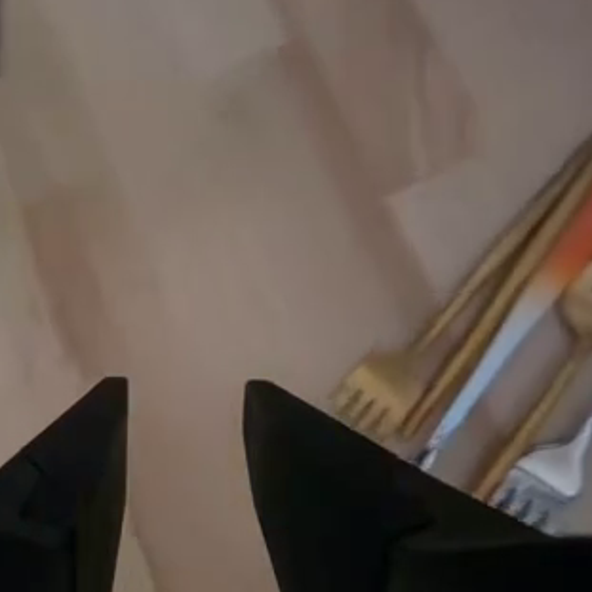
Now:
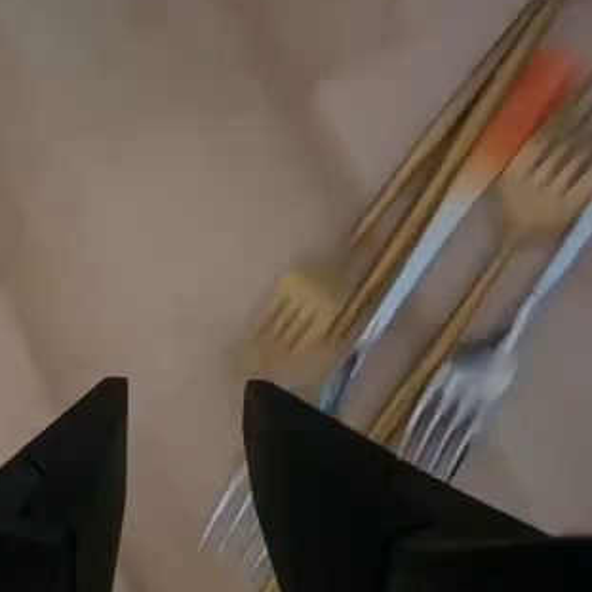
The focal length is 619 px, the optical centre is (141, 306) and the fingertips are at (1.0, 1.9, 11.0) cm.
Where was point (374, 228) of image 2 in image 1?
[445, 332]
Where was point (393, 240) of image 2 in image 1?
[463, 345]
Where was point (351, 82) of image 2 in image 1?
[424, 192]
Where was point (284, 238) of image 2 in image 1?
[356, 335]
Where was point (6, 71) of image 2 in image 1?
[94, 156]
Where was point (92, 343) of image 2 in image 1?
[157, 411]
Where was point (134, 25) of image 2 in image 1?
[220, 124]
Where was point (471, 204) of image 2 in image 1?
[541, 314]
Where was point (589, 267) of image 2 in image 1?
out of view
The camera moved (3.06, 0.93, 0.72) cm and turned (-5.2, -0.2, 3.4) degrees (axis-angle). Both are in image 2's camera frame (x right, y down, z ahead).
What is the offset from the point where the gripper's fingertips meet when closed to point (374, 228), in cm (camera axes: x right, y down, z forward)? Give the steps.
In image 1: (445, 332)
Lens distortion: small
Without the rotation = (445, 332) rotated by (5.2, 0.2, -3.4) degrees = (448, 258)
Disparity in x = 448 − 374 = 74 px
Pixels from centre = 448 − 141 = 307 px
Depth = (focal length × move right − pixels from centre × move ahead) / disparity = (619 × 3.06 − 307 × 0.72) / 74 = (1894.14 − 221.04) / 74 = 1673.1 / 74 = 22.6 cm
Right of the camera = (x − centre x) × depth / focal length = (374 − 141) × 22.6 / 619 = 8.5 cm
Down from the camera = (y − centre y) × depth / focal length = (228 − 306) × 22.6 / 619 = -2.8 cm
From the fingertips = (right, down, depth) − fingertips = (8.5, -2.8, 22.6) − (1.0, 1.9, 11.0) = (7.5, -4.7, 11.6) cm
Would the fingertips close on that exact spot? no
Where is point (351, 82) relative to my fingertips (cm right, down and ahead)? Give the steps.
In image 1: (424, 192)
Lens distortion: small
Without the rotation = (424, 192) rotated by (5.2, 0.2, -3.4) degrees = (424, 115)
Disparity in x = 424 − 351 = 73 px
Pixels from centre = 424 − 141 = 283 px
Depth = (focal length × move right − pixels from centre × move ahead) / disparity = (619 × 3.06 − 283 × 0.72) / 73 = (1894.14 − 203.76) / 73 = 1690.38 / 73 = 23.2 cm
Right of the camera = (x − centre x) × depth / focal length = (351 − 141) × 23.2 / 619 = 7.9 cm
Down from the camera = (y − centre y) × depth / focal length = (82 − 306) × 23.2 / 619 = -8.4 cm
From the fingertips = (right, down, depth) − fingertips = (7.9, -8.4, 23.2) − (1.0, 1.9, 11.0) = (6.9, -10.3, 12.2) cm
Would the fingertips close on that exact spot? no
